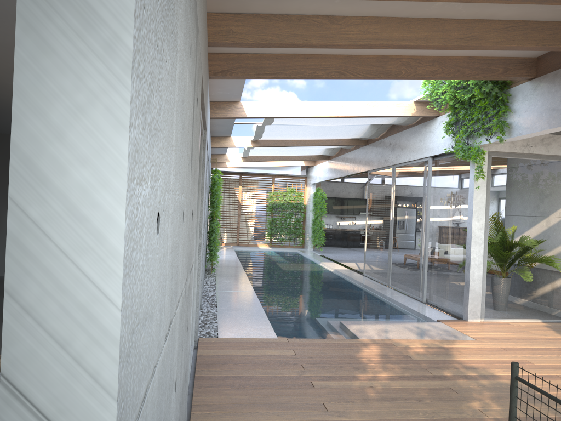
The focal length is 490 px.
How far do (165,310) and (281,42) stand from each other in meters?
3.79

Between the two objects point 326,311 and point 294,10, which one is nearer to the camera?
point 294,10

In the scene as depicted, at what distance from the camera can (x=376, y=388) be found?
14.6ft

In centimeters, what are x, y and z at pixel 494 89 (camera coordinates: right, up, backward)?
(288, 163, -654)

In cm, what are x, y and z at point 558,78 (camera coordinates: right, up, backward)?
(328, 156, -573)

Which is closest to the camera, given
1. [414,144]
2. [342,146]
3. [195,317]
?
[195,317]

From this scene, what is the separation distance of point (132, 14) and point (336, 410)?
12.6 feet

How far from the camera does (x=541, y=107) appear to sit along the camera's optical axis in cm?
601

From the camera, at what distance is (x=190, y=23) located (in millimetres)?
1726

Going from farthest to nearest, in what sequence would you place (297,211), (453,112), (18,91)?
1. (297,211)
2. (453,112)
3. (18,91)

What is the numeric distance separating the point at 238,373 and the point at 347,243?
58.8 feet

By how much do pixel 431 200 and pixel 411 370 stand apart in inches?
188

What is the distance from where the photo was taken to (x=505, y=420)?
3.87m

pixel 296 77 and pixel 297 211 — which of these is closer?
pixel 296 77

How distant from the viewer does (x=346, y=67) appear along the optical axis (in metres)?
5.83

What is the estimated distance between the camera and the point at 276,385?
14.5ft

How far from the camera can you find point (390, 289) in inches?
414

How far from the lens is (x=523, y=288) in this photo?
7.69 meters

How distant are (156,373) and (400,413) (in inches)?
132

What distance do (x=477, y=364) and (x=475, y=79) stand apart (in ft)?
11.4

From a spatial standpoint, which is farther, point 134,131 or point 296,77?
point 296,77

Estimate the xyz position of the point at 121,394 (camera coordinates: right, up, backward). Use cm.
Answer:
(-21, -24, -63)

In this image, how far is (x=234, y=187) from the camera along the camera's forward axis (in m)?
21.0
